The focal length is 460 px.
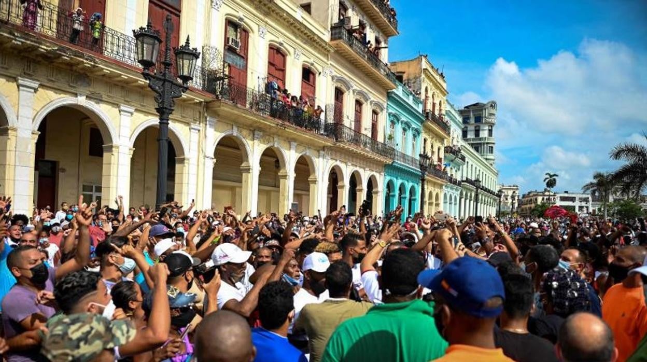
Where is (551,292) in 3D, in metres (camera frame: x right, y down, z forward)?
(1.53, 0.75, 3.11)

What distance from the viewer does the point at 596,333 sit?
1.79m

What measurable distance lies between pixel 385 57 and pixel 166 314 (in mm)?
28038

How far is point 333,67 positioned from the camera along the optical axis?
2239 cm

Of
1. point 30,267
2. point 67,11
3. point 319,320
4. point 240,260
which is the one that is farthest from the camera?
point 67,11

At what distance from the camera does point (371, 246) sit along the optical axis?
5.27m

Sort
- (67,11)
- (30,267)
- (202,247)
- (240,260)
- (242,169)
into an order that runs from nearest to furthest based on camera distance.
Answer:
(30,267)
(240,260)
(202,247)
(67,11)
(242,169)

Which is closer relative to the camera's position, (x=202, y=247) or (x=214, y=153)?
(x=202, y=247)

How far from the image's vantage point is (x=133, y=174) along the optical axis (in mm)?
15492

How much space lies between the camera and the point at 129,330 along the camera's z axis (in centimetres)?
196

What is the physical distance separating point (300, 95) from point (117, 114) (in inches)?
359

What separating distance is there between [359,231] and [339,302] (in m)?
6.68

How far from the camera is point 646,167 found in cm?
1650

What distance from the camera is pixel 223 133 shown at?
15891 millimetres

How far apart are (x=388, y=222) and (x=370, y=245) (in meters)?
0.38

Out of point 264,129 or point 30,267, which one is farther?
point 264,129

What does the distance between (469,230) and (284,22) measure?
436 inches

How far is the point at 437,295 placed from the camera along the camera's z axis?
217cm

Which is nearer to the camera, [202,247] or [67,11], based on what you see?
[202,247]

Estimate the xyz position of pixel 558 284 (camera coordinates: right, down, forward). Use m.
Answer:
(1.57, 0.70, 3.12)

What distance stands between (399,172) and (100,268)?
2756 centimetres

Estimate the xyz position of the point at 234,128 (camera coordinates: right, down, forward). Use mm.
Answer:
(-3137, -1838, 16375)

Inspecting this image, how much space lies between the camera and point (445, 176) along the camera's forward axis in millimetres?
39031
